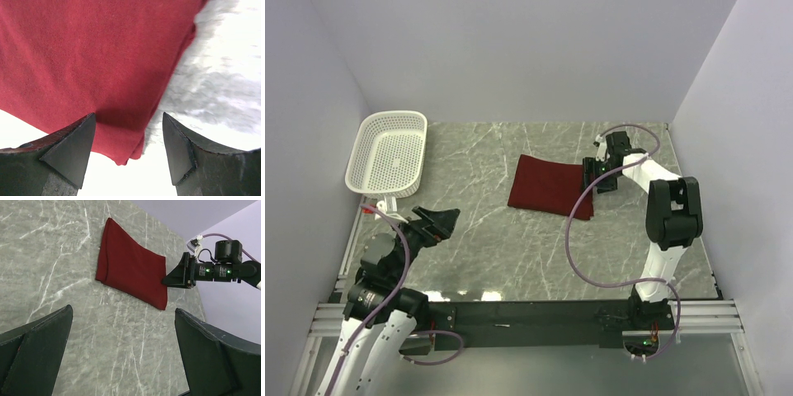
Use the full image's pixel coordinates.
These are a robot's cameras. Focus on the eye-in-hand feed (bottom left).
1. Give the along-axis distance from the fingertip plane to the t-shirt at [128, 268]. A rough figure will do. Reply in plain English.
The remaining forward travel before the fingers are even with the t-shirt at [128, 268] is 31 cm.
